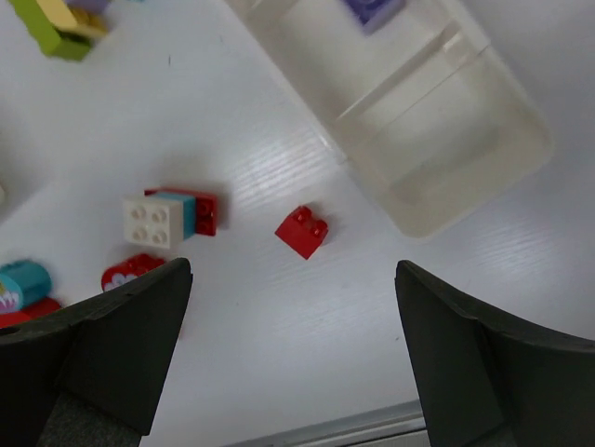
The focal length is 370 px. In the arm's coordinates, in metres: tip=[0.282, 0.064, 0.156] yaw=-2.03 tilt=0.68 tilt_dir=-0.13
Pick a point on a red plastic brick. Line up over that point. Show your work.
Red plastic brick: at (304, 232)
Where the gripper would land: (345, 204)
Error right in the image ≈ -0.025 m
Error up in the image ≈ -0.016 m
Image right, in the arm's axes = (cos(yaw), sin(yaw)) = (cos(-2.03), sin(-2.03)) = (-0.443, -0.896)
Image up, in the arm's axes = (-sin(yaw), cos(yaw)) = (0.896, -0.443)
Move = error right * image right + error up * image up = -0.025 * (-0.443, -0.896) + (-0.016) * (0.896, -0.443) = (-0.003, 0.029) m
New position = tip + move = (0.282, 0.064) + (-0.003, 0.029) = (0.279, 0.093) m
Length of the move = sqrt((-0.003)^2 + 0.029^2) = 0.029 m
Lined up to begin with (within 0.02 m)? 0.029 >= 0.02, so no
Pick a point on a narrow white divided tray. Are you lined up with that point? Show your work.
Narrow white divided tray: at (432, 121)
Where the gripper would land: (345, 204)
Error right in the image ≈ 0.059 m
Error up in the image ≈ 0.063 m
Image right, in the arm's axes = (cos(yaw), sin(yaw)) = (cos(-2.03), sin(-2.03)) = (-0.443, -0.896)
Image up, in the arm's axes = (-sin(yaw), cos(yaw)) = (0.896, -0.443)
Move = error right * image right + error up * image up = 0.059 * (-0.443, -0.896) + 0.063 * (0.896, -0.443) = (0.030, -0.081) m
New position = tip + move = (0.282, 0.064) + (0.030, -0.081) = (0.312, -0.017) m
Length of the move = sqrt(0.030^2 + (-0.081)^2) = 0.086 m
Lined up (within 0.02 m)? 0.086 >= 0.02, so no
